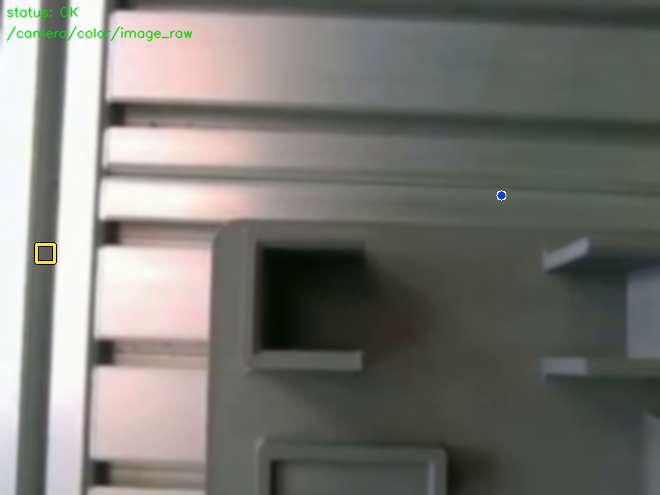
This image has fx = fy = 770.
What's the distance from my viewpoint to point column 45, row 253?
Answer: 25.8 centimeters
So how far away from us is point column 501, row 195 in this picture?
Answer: 25.9 centimeters
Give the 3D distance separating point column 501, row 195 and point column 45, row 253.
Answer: 15.5 centimeters
